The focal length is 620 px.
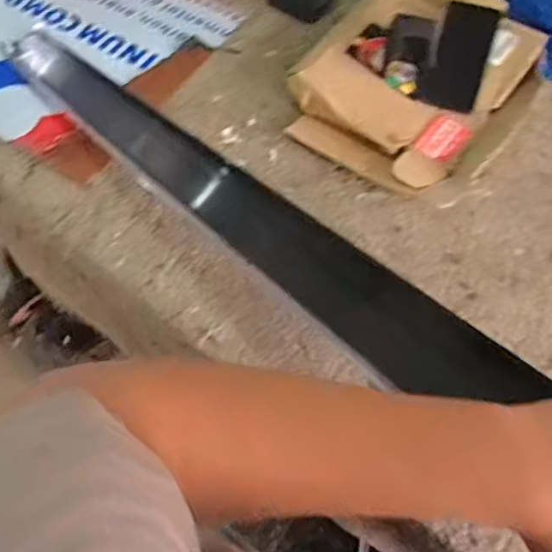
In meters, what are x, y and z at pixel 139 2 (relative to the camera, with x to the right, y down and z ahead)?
(-0.227, -0.455, 0.973)

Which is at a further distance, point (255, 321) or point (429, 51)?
point (429, 51)

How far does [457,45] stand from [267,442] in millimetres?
713

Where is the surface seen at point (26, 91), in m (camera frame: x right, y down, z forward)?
(-0.372, -0.274, 0.873)

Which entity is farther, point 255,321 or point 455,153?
point 455,153

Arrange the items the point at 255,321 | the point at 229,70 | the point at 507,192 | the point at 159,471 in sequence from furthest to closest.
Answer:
the point at 229,70 > the point at 507,192 > the point at 255,321 > the point at 159,471

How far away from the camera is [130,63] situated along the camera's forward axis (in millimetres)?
917

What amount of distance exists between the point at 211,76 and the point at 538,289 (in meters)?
0.539

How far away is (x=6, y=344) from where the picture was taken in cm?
144.6

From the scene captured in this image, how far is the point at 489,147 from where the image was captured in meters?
0.848

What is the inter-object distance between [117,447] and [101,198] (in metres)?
0.597

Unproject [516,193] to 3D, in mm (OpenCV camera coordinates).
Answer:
(313, -112, 833)

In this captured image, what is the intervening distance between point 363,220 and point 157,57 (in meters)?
0.415

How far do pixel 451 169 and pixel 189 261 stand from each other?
1.198 feet

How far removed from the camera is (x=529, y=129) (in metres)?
0.862

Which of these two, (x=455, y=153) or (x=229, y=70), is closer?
(x=455, y=153)

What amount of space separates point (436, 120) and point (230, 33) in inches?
13.84

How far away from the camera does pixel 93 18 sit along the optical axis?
0.960 metres

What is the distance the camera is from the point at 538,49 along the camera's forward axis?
33.67 inches

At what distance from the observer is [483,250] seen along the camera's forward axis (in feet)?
2.596

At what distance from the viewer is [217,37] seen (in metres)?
0.938

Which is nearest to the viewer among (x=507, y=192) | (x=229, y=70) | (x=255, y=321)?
(x=255, y=321)

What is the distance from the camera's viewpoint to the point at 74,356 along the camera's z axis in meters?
1.370
